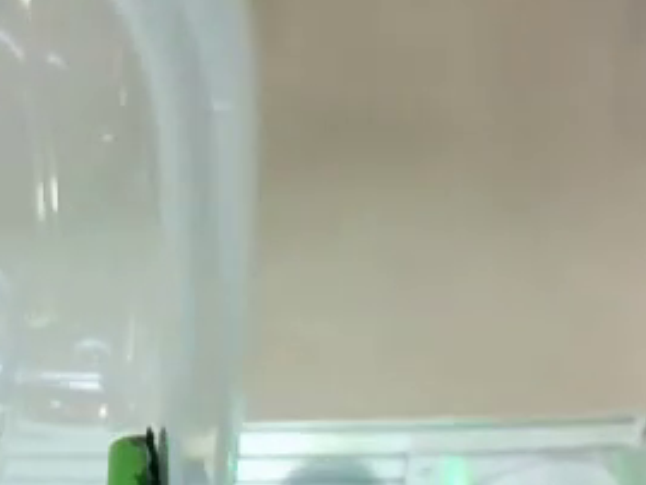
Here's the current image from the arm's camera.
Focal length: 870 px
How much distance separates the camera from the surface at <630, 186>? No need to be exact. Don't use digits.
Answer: thirty-four centimetres
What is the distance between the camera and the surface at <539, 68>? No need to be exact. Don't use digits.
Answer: thirty-one centimetres
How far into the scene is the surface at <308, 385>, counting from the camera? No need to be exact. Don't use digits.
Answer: thirty-nine centimetres
